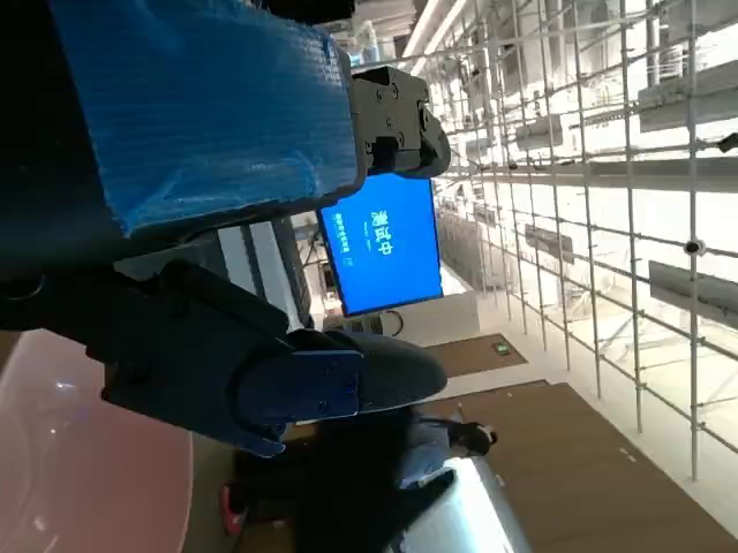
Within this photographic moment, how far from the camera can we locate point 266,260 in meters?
1.191

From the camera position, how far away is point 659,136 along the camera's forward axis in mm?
2704

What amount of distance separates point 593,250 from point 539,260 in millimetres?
878

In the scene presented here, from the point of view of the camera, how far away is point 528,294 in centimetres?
495.2

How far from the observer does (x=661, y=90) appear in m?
2.594

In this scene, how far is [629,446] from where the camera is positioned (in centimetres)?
278.7

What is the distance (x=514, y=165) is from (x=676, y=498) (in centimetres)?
322.8

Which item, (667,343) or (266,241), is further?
(667,343)

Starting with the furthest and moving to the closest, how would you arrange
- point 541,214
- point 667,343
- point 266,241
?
point 541,214, point 667,343, point 266,241

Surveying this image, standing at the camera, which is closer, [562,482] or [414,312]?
[562,482]

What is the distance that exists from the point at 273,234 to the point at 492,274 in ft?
14.636

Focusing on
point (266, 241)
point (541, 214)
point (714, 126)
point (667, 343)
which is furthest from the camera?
point (541, 214)

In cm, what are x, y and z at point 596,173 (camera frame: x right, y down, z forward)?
(174.1, -80.7, 341.1)

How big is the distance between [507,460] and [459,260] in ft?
10.363

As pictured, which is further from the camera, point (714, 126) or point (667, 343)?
point (667, 343)

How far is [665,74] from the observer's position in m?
2.579

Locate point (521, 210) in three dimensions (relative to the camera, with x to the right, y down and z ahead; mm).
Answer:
(1616, -726, 4726)

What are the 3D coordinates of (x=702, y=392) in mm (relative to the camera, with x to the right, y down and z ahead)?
(2105, 708, 2808)

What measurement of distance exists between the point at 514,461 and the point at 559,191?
2392 millimetres

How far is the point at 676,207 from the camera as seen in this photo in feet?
8.884

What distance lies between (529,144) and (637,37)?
5.068 feet

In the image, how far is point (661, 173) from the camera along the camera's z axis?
2.715 metres

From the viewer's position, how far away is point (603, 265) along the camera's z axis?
3.477 meters
